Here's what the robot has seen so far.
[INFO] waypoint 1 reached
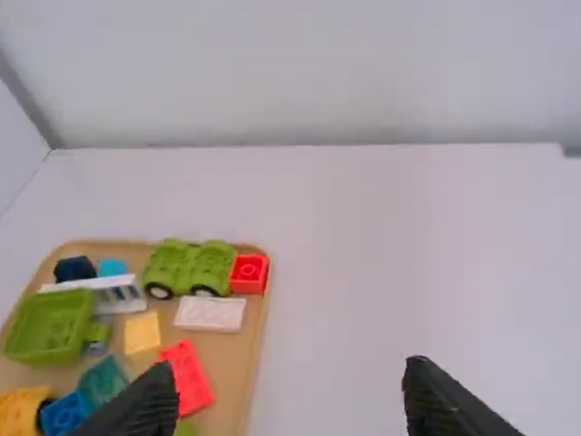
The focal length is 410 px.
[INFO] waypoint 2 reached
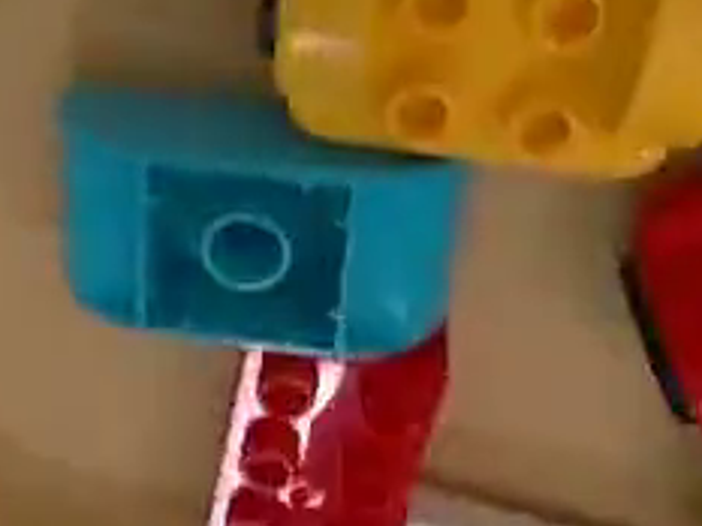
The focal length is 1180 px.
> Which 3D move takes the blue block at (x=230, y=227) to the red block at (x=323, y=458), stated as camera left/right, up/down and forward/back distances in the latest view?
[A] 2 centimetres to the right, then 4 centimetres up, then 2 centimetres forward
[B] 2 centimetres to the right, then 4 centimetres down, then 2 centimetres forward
[B] 2 centimetres to the right, then 4 centimetres down, then 2 centimetres forward
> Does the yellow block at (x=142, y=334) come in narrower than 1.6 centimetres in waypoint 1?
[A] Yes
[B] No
[B] No
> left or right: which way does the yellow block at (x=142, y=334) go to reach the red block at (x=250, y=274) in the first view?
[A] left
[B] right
[B] right
